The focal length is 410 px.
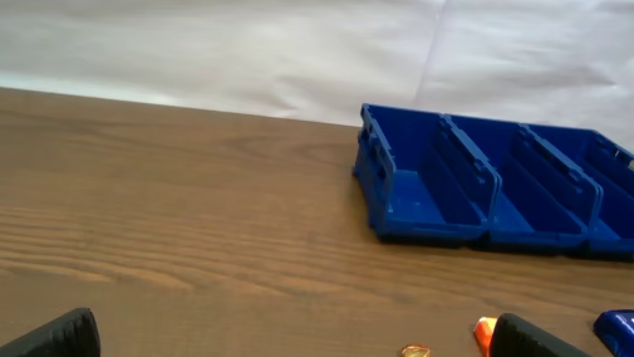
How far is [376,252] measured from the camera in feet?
1.259

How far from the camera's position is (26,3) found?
20.45 inches

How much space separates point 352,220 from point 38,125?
1.334 feet

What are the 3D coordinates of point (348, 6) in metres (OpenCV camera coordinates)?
(0.040, -0.221, 0.534)

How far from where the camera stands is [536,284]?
38.0cm

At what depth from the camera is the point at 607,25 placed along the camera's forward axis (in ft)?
1.882

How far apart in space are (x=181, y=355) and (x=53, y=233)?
0.560 feet

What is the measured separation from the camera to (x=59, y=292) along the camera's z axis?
0.925ft

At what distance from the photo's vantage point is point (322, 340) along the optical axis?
0.289m

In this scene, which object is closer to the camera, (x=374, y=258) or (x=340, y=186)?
(x=374, y=258)

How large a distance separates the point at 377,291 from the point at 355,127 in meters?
0.330

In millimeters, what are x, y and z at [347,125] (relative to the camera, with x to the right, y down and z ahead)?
(44, -79, 617)

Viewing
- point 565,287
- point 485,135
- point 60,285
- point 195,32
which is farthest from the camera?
point 195,32

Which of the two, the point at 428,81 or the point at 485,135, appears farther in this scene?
the point at 428,81

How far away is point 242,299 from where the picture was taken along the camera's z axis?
1.006ft

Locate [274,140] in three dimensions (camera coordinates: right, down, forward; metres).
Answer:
(-0.058, -0.051, 0.549)

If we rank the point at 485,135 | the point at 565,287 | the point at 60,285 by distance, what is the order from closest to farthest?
the point at 60,285 → the point at 565,287 → the point at 485,135

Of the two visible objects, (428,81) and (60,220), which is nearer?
(60,220)

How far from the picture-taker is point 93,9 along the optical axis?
1.728 feet

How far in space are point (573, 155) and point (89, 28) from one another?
65.0 centimetres

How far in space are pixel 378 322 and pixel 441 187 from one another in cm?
19.4

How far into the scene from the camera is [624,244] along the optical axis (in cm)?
40.5

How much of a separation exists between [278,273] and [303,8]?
35.8cm
